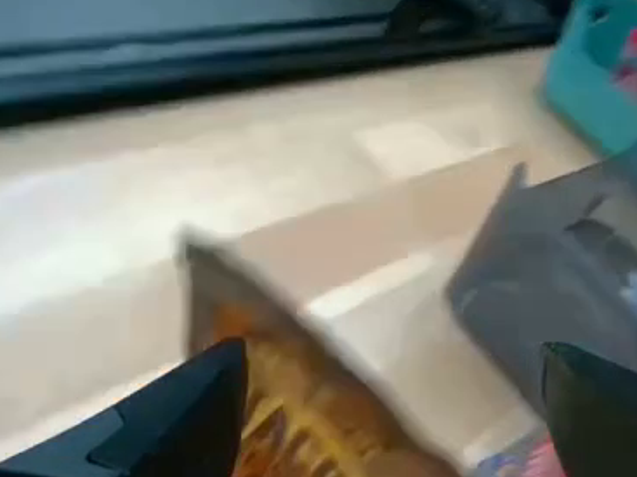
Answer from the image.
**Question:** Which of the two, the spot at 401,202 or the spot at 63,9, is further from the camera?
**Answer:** the spot at 63,9

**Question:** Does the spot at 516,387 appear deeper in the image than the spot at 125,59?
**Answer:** no

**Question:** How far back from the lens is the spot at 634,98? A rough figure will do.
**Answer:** about 478 millimeters

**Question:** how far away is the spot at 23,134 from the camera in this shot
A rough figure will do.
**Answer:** about 285 millimeters

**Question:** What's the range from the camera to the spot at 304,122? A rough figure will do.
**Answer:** about 369 millimeters

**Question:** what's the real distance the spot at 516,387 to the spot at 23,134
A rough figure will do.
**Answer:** about 277 millimeters

